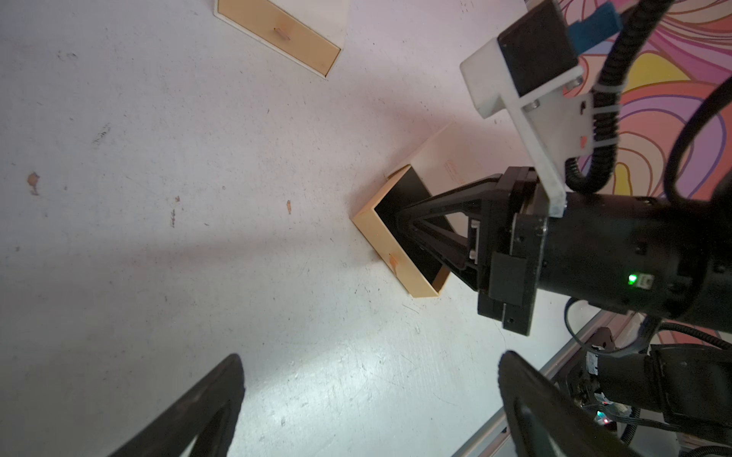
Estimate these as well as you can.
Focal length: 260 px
1. Distance, please: fingertips to the cream sleeve at 448,158.
a) 20.7 centimeters
b) 33.8 centimeters
c) 12.7 centimeters
a)
